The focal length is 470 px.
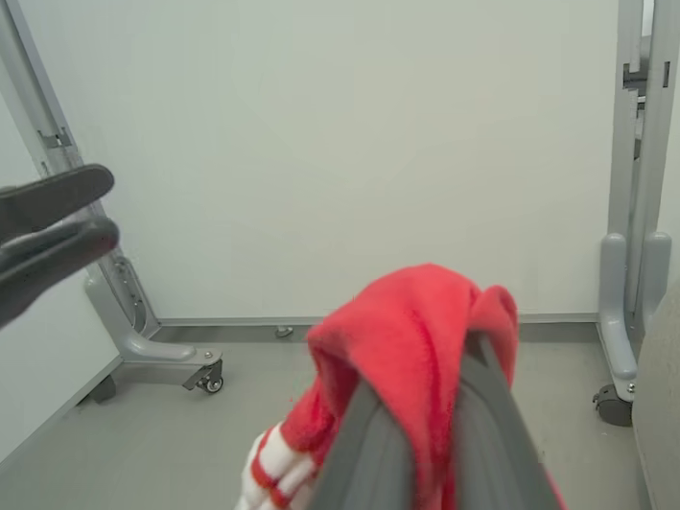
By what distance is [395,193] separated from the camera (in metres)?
0.792

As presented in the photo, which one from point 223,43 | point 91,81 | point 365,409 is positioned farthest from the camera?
point 91,81

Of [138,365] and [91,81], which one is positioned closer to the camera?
[91,81]

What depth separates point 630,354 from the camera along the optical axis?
2.183ft

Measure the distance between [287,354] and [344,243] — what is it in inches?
11.58

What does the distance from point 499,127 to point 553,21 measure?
6.32 inches

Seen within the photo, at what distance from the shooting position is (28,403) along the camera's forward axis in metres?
0.814

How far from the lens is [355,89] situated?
29.02 inches

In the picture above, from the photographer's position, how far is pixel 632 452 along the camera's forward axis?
59.8 centimetres

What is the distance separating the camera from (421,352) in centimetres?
8.0

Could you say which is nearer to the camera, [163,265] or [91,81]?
[91,81]

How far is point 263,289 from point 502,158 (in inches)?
20.93

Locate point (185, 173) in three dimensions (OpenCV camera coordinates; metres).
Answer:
(-0.275, -0.146, 0.904)

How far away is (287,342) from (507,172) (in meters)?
0.598

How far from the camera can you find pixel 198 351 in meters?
0.958

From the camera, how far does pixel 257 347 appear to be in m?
1.062

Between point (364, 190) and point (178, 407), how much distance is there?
0.543 m

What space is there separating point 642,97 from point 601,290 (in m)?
0.316

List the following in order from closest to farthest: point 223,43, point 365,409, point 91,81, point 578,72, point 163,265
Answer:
point 365,409 < point 578,72 < point 223,43 < point 91,81 < point 163,265

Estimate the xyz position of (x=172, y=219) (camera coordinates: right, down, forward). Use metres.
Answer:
(-0.317, -0.068, 0.960)

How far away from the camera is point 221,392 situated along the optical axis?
0.950 meters

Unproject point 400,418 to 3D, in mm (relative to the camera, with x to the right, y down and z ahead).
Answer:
(9, 25, 70)
